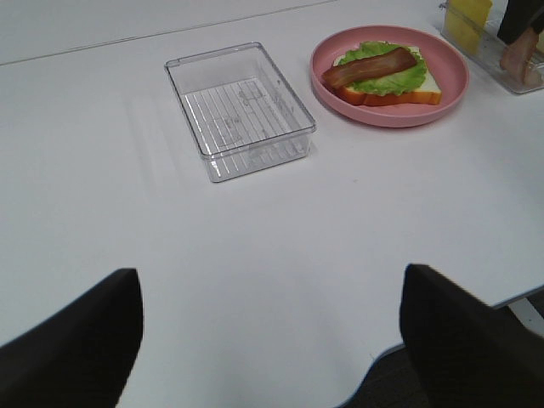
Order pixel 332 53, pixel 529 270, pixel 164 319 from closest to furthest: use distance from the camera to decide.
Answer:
pixel 164 319 → pixel 529 270 → pixel 332 53

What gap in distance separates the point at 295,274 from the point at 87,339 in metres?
0.320

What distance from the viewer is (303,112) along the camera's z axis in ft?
1.597

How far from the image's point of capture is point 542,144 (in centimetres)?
51.2

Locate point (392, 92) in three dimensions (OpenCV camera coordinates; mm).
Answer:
(156, -119, 538)

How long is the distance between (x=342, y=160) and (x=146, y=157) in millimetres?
233

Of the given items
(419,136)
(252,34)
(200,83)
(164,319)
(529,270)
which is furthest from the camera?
(252,34)

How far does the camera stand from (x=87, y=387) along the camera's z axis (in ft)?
0.288

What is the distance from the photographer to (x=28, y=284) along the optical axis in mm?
393

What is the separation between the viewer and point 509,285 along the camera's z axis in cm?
38.9

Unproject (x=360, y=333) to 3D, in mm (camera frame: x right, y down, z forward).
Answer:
(77, 127, 360)

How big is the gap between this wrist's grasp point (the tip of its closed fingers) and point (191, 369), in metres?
0.258

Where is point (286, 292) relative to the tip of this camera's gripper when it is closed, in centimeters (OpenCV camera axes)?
(1.4, 6.7, 26.4)

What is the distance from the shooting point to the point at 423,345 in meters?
0.107

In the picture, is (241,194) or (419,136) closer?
(241,194)

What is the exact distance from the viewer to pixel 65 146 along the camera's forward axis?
20.18 inches

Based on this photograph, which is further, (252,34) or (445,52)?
(252,34)

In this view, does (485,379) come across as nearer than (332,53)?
Yes

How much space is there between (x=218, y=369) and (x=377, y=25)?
0.525 metres

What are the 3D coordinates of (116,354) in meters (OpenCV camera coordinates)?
(-0.037, 0.041, 0.102)

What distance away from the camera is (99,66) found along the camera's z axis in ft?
2.043

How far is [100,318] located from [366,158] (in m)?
0.436

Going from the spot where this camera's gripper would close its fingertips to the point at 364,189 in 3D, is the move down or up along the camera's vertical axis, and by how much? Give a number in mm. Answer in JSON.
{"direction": "up", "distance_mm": 28}

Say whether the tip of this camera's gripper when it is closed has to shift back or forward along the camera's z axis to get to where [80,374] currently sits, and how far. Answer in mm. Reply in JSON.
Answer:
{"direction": "back", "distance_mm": 36}

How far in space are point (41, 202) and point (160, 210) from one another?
130 millimetres

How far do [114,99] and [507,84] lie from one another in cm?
54.0

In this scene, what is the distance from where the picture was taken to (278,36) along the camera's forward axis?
679 mm
